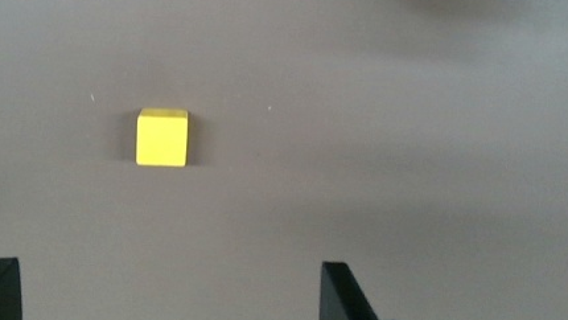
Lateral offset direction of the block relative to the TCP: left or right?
Left
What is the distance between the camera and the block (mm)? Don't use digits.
Five hundred nine millimetres
